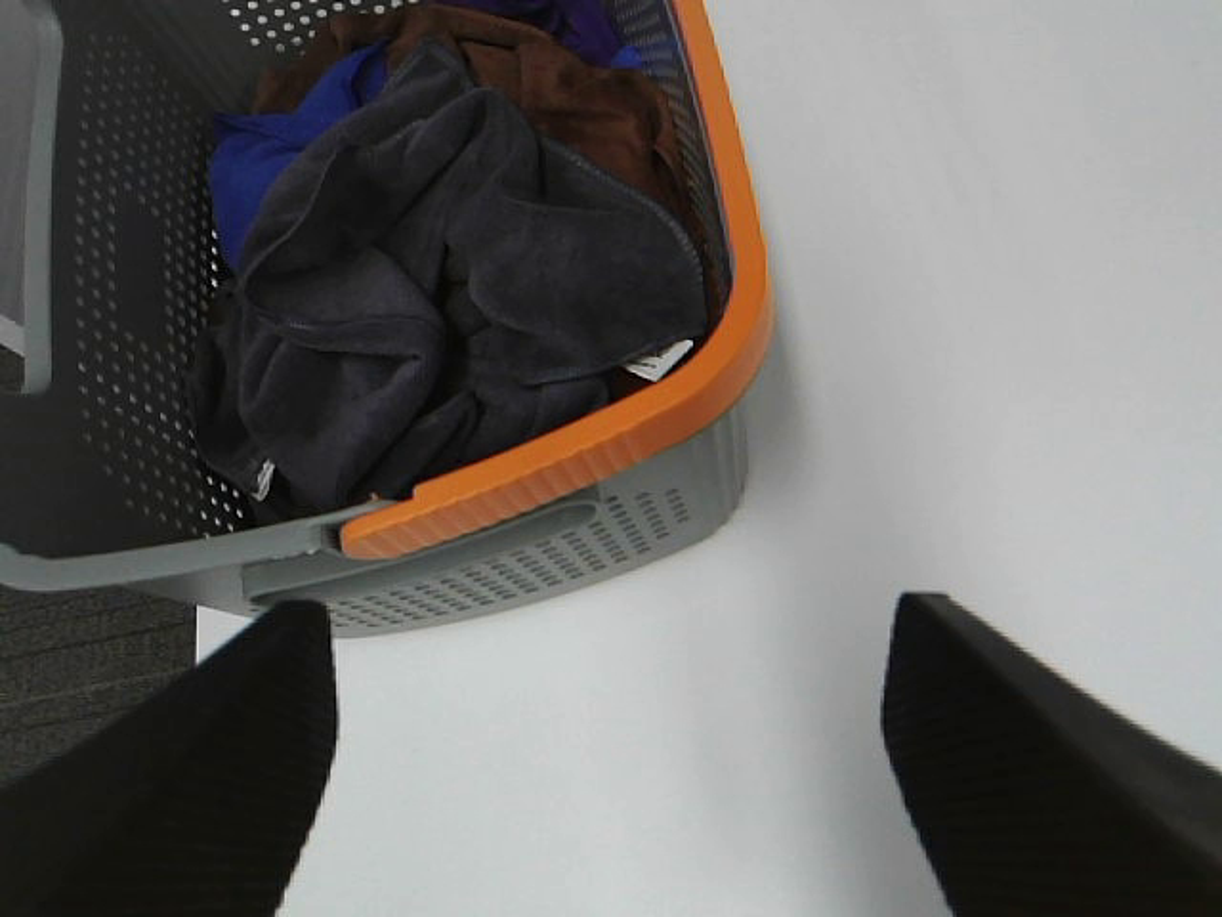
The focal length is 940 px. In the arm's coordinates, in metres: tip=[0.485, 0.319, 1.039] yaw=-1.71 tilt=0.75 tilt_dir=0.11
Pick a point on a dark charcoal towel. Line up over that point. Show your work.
Dark charcoal towel: at (440, 289)
Spot straight below the gripper: (749, 742)
Gap right in the image: about -0.131 m
Gap up in the image: about 0.197 m
Image right, in the arm's axes = (cos(yaw), sin(yaw)) = (cos(-1.71), sin(-1.71)) = (-0.139, -0.990)
Image up, in the arm's axes = (-sin(yaw), cos(yaw)) = (0.990, -0.139)
Move = gap right * image right + gap up * image up = -0.131 * (-0.139, -0.990) + 0.197 * (0.990, -0.139) = (0.213, 0.102) m
Target = tip + move = (0.485, 0.319) + (0.213, 0.102) = (0.698, 0.421) m
Distance to move = sqrt(0.213^2 + 0.102^2) = 0.236 m
Lined up already (within 0.02 m)? 0.236 >= 0.02, so no
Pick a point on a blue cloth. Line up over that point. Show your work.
Blue cloth: at (287, 144)
Spot straight below the gripper: (749, 742)
Gap right in the image: about -0.217 m
Gap up in the image: about 0.287 m
Image right, in the arm's axes = (cos(yaw), sin(yaw)) = (cos(-1.71), sin(-1.71)) = (-0.139, -0.990)
Image up, in the arm's axes = (-sin(yaw), cos(yaw)) = (0.990, -0.139)
Move = gap right * image right + gap up * image up = -0.217 * (-0.139, -0.990) + 0.287 * (0.990, -0.139) = (0.314, 0.175) m
Target = tip + move = (0.485, 0.319) + (0.314, 0.175) = (0.799, 0.494) m
Distance to move = sqrt(0.314^2 + 0.175^2) = 0.359 m
Lined up already (within 0.02 m)? 0.359 >= 0.02, so no
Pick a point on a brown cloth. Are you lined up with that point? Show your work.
Brown cloth: at (573, 88)
Spot straight below the gripper: (749, 742)
Gap right in the image: about -0.065 m
Gap up in the image: about 0.290 m
Image right, in the arm's axes = (cos(yaw), sin(yaw)) = (cos(-1.71), sin(-1.71)) = (-0.139, -0.990)
Image up, in the arm's axes = (-sin(yaw), cos(yaw)) = (0.990, -0.139)
Move = gap right * image right + gap up * image up = -0.065 * (-0.139, -0.990) + 0.290 * (0.990, -0.139) = (0.296, 0.024) m
Target = tip + move = (0.485, 0.319) + (0.296, 0.024) = (0.781, 0.343) m
Distance to move = sqrt(0.296^2 + 0.024^2) = 0.297 m
Lined up (within 0.02 m)? 0.297 >= 0.02, so no
